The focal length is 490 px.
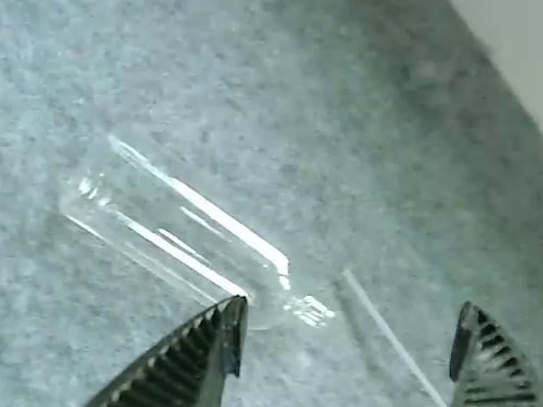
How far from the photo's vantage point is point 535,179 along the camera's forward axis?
12.81 inches

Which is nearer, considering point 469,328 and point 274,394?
point 469,328

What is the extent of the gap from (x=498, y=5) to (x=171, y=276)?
0.30m

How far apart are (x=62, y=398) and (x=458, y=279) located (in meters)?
0.20

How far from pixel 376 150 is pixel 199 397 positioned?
21.4 centimetres

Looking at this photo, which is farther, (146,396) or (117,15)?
(117,15)

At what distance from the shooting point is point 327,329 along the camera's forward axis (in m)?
0.22

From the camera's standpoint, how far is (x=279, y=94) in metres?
0.27

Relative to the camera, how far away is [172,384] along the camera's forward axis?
0.298 feet

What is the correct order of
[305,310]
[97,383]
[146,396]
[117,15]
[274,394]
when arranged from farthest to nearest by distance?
[117,15] > [305,310] > [274,394] > [97,383] > [146,396]

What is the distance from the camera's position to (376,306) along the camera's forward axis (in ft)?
0.78

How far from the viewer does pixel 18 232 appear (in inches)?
7.49

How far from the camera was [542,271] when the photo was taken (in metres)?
0.29

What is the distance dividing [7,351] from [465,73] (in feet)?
1.05

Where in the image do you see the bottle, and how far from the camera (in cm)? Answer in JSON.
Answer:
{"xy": [183, 235], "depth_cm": 21.4}

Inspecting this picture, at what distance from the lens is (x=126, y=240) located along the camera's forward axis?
0.20m

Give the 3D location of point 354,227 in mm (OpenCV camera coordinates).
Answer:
(43, 12, 252)

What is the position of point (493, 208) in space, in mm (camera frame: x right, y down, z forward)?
(138, 3, 299)
